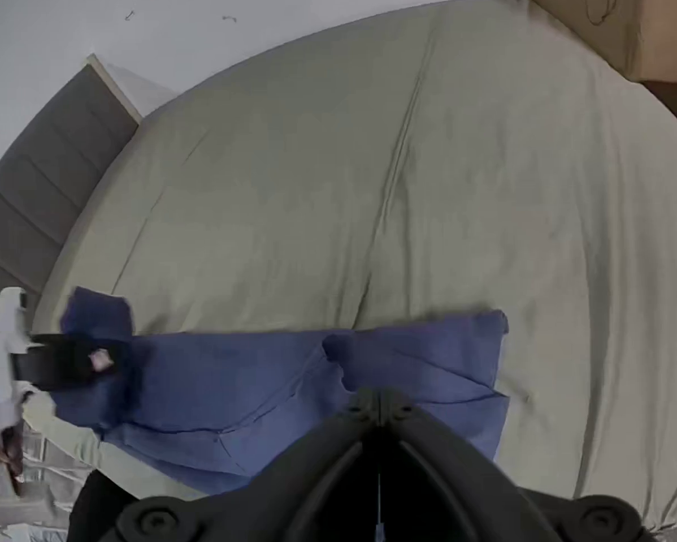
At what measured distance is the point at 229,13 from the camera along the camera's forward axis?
0.787 metres

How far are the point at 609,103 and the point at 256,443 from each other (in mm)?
621

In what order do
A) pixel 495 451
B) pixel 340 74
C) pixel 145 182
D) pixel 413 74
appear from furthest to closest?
1. pixel 145 182
2. pixel 340 74
3. pixel 413 74
4. pixel 495 451

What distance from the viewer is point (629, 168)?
0.851 ft

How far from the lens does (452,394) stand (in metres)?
0.222

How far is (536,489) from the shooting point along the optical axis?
176 mm

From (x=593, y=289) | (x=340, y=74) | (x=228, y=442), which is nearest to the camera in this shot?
(x=593, y=289)

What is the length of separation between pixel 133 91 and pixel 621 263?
1.564 meters

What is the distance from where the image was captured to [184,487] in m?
0.277

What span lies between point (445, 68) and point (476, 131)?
0.671ft

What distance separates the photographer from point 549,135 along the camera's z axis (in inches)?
12.73

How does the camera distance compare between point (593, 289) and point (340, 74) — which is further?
point (340, 74)

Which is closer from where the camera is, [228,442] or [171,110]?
[228,442]

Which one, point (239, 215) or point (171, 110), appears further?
point (171, 110)

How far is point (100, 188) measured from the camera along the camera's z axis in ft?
2.834

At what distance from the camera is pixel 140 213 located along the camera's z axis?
600 millimetres

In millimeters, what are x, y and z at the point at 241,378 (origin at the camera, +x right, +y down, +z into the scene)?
(-98, 106, 302)

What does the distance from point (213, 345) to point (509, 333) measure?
0.998 feet

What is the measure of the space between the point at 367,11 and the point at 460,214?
0.867 metres

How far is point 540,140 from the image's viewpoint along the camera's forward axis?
12.78 inches

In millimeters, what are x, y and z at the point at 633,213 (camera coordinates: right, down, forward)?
(308, -59, 237)

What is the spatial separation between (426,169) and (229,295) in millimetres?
283

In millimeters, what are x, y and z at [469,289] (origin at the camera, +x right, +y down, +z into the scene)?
(118, 18, 274)
